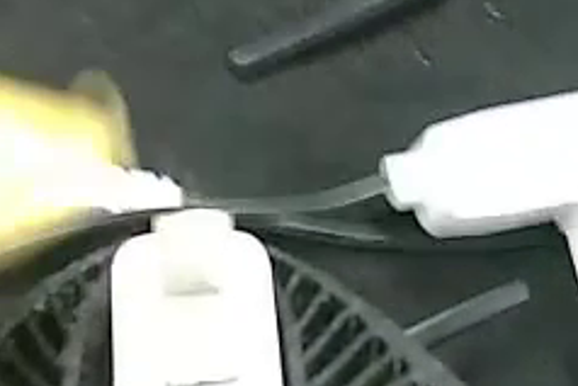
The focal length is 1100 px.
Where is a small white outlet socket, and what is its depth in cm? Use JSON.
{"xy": [197, 377], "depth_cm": 11.3}
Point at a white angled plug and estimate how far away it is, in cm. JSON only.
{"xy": [545, 171], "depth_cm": 23.9}
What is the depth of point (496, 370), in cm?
25.2
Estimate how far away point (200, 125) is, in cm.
25.7
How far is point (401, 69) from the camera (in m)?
0.268
